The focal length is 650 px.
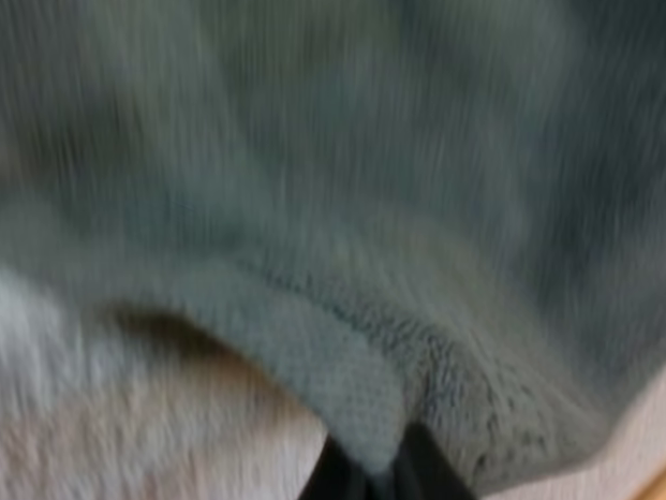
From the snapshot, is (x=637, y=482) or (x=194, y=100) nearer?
(x=194, y=100)

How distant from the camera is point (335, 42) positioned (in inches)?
4.70

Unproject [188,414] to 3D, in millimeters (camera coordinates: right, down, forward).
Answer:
(-23, 26, 104)

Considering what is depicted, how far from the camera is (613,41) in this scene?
0.479 ft

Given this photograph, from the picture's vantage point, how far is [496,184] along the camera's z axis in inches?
5.50

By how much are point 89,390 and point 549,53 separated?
0.114 metres

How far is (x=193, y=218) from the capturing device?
0.106 metres

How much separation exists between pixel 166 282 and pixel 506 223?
76 millimetres

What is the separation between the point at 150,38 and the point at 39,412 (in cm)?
5.7

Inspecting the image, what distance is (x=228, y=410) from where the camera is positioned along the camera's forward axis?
0.106 m

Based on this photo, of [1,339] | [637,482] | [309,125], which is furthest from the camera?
[637,482]

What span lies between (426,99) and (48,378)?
0.276 ft

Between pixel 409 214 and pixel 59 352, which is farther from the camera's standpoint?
pixel 409 214

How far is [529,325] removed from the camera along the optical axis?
0.140 meters

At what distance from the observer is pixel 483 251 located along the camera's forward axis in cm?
13.8

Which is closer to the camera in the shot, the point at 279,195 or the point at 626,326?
the point at 279,195

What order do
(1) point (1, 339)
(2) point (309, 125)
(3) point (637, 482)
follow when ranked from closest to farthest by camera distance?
1. (1) point (1, 339)
2. (2) point (309, 125)
3. (3) point (637, 482)

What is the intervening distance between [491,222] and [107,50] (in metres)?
0.082

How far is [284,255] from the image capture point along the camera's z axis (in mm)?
109

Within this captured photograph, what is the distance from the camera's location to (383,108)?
4.96 inches

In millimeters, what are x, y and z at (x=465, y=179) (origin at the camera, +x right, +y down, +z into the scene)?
(28, -15, 136)

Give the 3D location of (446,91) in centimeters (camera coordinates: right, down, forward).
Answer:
(2.3, -3.2, 13.2)
